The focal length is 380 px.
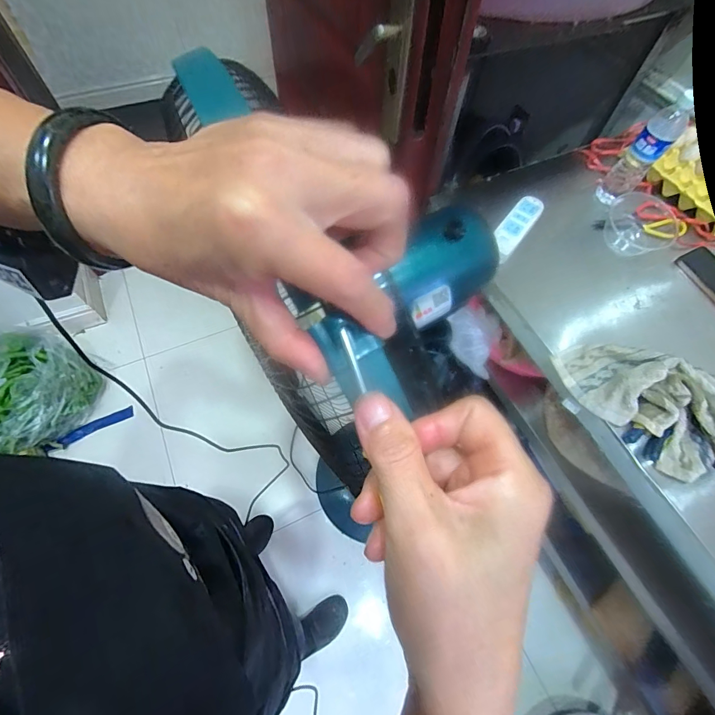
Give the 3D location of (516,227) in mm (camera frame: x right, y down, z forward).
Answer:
(324, -266, 773)

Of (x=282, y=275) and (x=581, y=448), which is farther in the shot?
(x=581, y=448)

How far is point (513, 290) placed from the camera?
3.536 feet

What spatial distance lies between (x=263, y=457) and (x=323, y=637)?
60.6cm

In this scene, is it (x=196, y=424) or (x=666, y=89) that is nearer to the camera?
(x=666, y=89)

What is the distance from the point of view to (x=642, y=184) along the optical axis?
0.874 m

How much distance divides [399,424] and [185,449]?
1.455 metres

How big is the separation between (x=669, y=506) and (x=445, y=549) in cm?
65.1

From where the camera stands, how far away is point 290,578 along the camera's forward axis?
122.0 cm

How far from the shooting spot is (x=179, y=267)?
149 mm

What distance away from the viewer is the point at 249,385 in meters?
1.597

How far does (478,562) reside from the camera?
13.3 centimetres

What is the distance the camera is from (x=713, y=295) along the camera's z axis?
78.4cm

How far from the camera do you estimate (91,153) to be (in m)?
0.156

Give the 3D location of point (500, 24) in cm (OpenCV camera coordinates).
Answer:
(29.0, -67.5, 76.9)

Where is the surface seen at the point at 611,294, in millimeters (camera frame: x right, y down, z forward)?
(615, -152, 917)

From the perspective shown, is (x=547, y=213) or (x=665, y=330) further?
(x=547, y=213)

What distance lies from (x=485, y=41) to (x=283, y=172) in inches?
32.43

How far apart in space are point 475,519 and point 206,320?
1748mm

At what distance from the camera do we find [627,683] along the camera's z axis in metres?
1.024

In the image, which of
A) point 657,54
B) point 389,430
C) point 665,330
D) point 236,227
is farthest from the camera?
point 657,54

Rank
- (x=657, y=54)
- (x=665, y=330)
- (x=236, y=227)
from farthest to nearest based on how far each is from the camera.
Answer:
(x=657, y=54)
(x=665, y=330)
(x=236, y=227)

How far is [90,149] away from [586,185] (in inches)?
40.83
